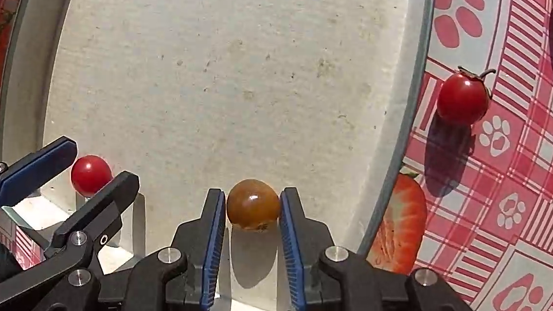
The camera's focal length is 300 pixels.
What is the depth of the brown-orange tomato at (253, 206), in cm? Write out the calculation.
Actual size ≈ 2.1 cm
Opposite edges: (253, 178), (253, 230)
Size in pixels = 230 - 178 = 52 px
Depth = focal length · actual size / size in pixels = 300 · 2.1 / 52 = 12.1 cm
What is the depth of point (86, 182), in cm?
13.8
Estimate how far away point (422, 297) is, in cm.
5.5
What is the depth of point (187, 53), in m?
0.137
